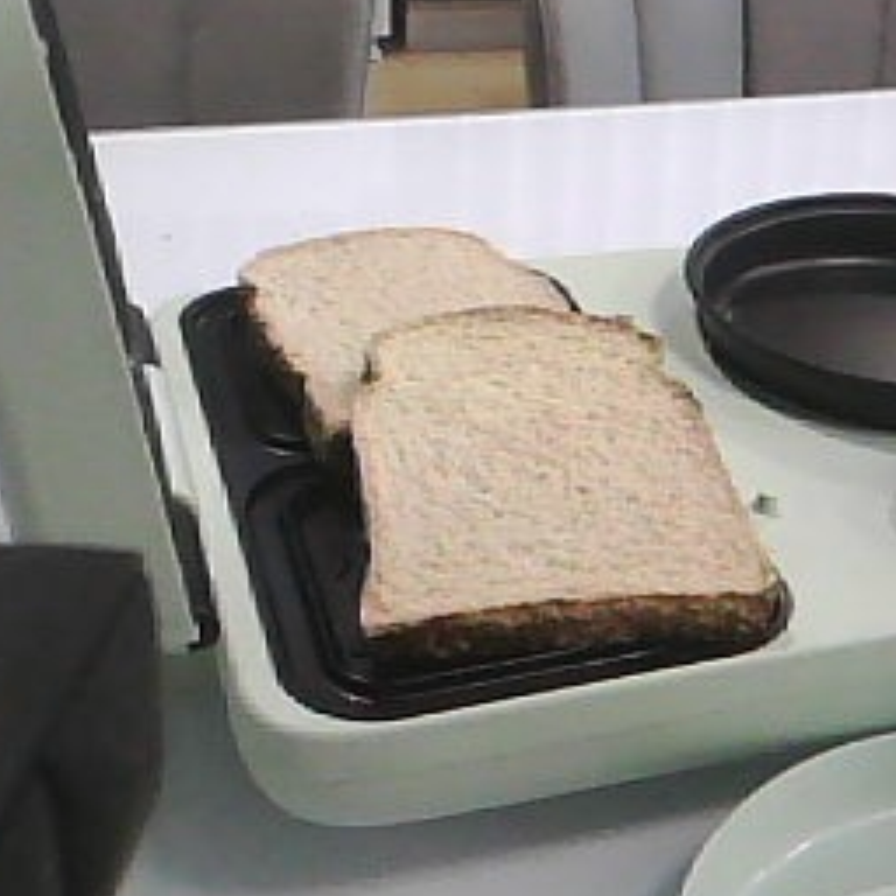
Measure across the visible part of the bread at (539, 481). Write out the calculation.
Actual size ≈ 10.1 cm
Endpoints: (363, 488), (727, 475)
Apparent size = √((727 − 363)² + (488 − 475)²) = 364 px
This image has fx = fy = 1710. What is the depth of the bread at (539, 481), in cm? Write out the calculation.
Depth = focal length × actual size ÷ apparent size = 1710 × 10.1 ÷ 364 = 47.4 cm
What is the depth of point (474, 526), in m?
0.45
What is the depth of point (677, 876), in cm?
44.8
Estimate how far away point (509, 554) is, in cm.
44.6
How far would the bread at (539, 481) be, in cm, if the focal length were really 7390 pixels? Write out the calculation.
Depth = focal length × actual size ÷ apparent size = 7390 × 10.1 ÷ 364 = 205.1 cm
